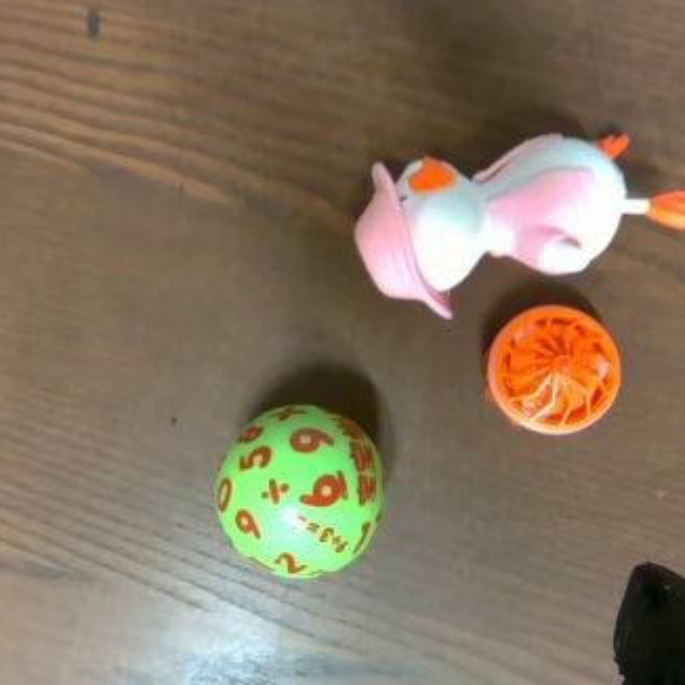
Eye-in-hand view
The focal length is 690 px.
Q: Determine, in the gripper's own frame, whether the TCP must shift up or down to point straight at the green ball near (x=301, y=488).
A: down
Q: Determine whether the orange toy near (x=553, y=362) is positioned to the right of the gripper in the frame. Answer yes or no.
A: yes
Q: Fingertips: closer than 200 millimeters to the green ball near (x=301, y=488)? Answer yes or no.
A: yes
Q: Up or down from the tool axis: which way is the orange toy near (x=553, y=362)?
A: down
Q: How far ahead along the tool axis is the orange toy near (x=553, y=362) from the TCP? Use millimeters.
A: 175
